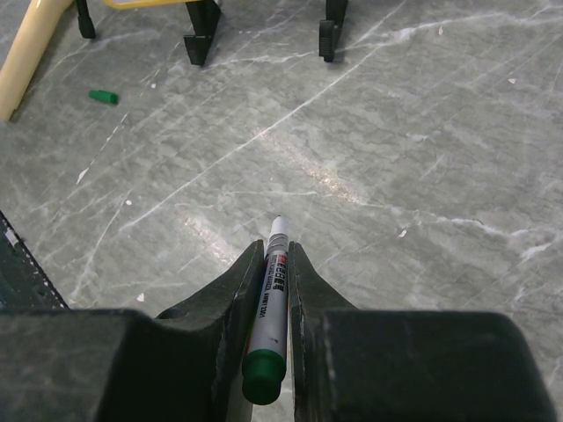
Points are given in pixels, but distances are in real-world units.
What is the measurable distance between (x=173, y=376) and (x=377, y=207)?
0.262 m

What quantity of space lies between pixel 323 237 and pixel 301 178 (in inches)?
2.36

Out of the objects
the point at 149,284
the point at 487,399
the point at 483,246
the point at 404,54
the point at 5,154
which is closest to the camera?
the point at 487,399

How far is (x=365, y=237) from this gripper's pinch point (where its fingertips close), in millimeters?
158

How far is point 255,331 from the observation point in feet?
0.306

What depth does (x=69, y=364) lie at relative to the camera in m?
0.032

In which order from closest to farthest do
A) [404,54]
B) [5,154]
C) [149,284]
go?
[404,54], [149,284], [5,154]

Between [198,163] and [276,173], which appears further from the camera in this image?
[198,163]

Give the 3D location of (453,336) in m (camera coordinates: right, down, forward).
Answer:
(0.016, 0.012, 0.033)

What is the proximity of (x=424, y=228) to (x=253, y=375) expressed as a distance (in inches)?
9.09

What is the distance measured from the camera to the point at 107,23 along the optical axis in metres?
0.462

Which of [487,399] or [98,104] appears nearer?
[487,399]

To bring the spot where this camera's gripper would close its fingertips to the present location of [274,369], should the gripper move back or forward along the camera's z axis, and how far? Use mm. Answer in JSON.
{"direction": "back", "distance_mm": 70}

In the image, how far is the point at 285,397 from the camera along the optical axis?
285mm

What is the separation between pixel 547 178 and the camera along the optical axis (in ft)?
0.838

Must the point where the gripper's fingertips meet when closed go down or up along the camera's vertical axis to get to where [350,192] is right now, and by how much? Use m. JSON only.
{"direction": "up", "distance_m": 0.033}

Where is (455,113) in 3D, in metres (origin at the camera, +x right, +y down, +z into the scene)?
(0.140, -0.080, 0.287)

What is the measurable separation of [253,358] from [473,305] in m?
0.228

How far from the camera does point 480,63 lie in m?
0.289

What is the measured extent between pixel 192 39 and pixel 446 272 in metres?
0.337

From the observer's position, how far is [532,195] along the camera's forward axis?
25.6 centimetres

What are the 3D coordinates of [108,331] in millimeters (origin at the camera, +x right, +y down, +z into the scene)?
(-18, 12, 34)

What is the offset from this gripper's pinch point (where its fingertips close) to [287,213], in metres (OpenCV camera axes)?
(0.004, -0.015, 0.170)

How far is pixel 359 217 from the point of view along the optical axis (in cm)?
29.6

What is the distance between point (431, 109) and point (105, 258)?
364 mm

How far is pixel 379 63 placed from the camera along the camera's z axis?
319mm

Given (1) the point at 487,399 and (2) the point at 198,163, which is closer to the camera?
(1) the point at 487,399
